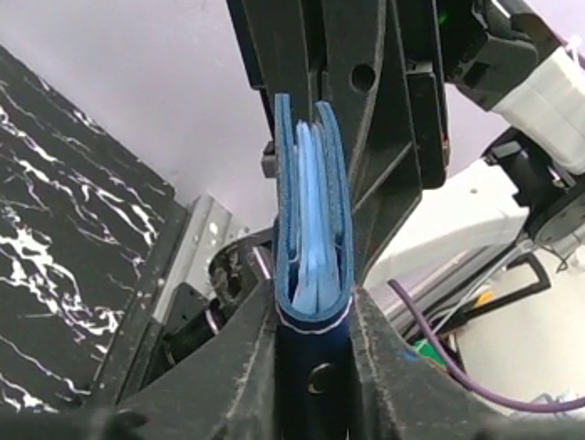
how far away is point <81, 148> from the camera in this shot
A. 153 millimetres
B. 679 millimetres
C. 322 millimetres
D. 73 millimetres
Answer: B. 679 millimetres
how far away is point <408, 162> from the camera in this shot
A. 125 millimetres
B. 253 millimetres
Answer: B. 253 millimetres
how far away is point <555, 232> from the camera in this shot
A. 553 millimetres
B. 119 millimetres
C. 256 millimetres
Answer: A. 553 millimetres
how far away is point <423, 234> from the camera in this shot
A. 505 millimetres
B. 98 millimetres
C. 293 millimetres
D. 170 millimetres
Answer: A. 505 millimetres
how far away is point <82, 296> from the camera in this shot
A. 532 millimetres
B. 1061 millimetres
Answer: A. 532 millimetres
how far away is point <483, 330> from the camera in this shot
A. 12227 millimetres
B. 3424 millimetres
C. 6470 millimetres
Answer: B. 3424 millimetres
